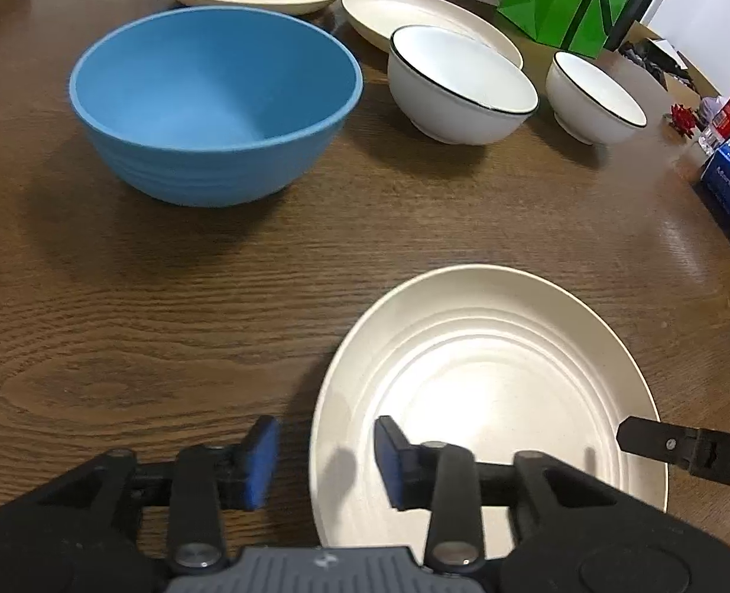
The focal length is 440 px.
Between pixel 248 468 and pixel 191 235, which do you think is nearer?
pixel 248 468

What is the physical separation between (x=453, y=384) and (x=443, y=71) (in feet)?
0.86

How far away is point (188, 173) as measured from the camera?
0.17 metres

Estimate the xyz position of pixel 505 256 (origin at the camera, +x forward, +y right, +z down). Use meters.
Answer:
(0.282, 0.093, -0.027)

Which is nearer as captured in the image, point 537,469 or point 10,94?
point 537,469

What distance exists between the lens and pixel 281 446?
18.3cm

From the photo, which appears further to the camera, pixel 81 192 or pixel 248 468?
pixel 81 192

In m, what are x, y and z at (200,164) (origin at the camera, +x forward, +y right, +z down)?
(0.169, -0.067, -0.056)

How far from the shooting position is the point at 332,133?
0.20 metres

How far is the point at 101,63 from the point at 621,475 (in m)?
0.38

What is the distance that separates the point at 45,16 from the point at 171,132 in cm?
32.6

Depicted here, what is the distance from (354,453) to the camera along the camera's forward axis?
0.580 ft

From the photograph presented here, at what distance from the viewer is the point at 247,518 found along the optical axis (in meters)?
0.16

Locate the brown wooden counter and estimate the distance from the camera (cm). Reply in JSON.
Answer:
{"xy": [94, 337], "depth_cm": 18.2}

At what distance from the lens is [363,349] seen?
0.19 m

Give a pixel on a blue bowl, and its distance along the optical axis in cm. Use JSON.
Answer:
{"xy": [212, 101], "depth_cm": 25.9}

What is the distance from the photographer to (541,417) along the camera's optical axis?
0.22 meters

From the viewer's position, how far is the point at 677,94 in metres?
1.90

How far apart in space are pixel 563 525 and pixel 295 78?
0.27m
